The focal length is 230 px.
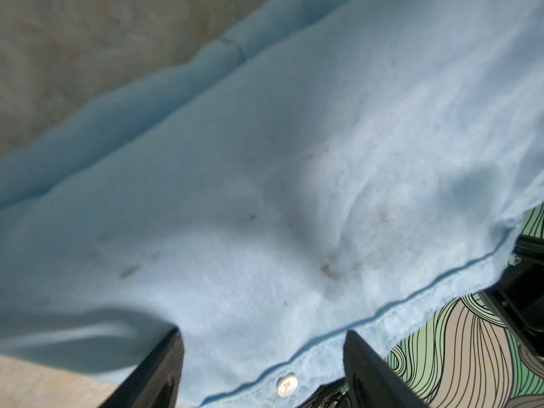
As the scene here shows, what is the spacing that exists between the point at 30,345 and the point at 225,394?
9.4cm

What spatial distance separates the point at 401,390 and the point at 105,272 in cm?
9.4

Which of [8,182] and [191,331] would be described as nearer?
[8,182]

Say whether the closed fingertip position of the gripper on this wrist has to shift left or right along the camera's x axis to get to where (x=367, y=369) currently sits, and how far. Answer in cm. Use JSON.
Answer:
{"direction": "right", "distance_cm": 3.5}

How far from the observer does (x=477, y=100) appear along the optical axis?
0.083 metres

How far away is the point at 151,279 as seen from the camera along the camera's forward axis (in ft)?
0.259

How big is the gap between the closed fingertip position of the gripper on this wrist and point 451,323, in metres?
0.770

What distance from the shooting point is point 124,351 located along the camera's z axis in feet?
0.283

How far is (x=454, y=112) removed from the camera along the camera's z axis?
0.267 feet

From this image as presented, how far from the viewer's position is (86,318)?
0.073m

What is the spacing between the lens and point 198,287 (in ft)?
0.293

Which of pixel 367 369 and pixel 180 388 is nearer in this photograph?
pixel 367 369

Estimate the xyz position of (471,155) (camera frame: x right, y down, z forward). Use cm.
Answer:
(8.0, -1.8, 9.6)

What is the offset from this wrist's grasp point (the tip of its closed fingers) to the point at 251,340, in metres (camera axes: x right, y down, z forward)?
(-0.006, 0.012, 0.022)

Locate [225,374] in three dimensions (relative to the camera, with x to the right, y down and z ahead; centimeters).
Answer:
(-2.5, 8.4, 11.8)

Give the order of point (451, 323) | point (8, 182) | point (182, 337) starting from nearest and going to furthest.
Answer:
point (8, 182)
point (182, 337)
point (451, 323)

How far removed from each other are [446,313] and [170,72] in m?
0.833

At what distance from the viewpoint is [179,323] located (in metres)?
0.092

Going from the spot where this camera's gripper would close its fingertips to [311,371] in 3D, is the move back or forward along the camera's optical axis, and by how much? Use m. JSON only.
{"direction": "forward", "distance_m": 0.051}

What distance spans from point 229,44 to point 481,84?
8.4 cm

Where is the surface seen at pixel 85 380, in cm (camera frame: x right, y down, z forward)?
(-7.9, 6.9, 9.1)

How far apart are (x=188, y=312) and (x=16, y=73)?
83 millimetres

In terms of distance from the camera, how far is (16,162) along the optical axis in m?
0.052

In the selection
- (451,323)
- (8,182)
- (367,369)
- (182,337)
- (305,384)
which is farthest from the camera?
(451,323)

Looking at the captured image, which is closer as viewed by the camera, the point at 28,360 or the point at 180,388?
the point at 28,360

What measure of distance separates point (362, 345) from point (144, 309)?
0.081 meters

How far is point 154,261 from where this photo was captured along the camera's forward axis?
0.077 metres
